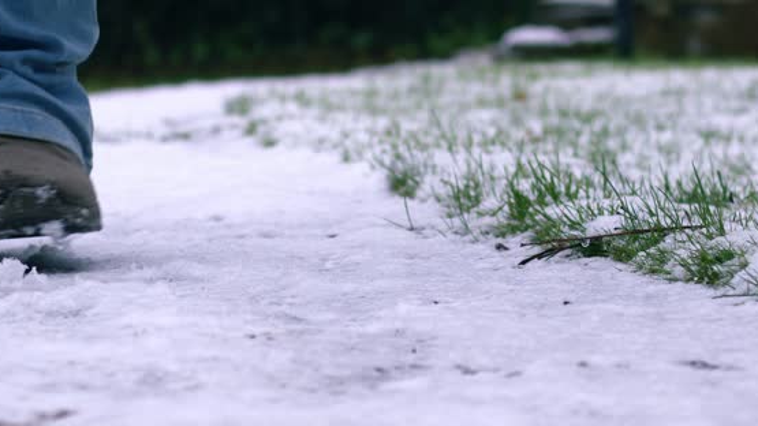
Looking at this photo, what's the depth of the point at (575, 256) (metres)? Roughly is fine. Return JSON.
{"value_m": 1.3}
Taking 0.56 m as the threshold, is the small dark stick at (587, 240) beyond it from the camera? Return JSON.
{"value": true}
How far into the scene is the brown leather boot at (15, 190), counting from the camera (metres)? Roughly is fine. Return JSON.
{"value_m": 1.2}
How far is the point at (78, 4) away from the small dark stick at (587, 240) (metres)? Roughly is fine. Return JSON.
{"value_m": 0.5}
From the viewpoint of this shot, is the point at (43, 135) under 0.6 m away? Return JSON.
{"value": false}
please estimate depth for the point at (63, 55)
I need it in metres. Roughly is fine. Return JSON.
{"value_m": 1.4}
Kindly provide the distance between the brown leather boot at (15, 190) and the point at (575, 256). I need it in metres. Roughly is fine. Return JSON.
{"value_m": 0.4}
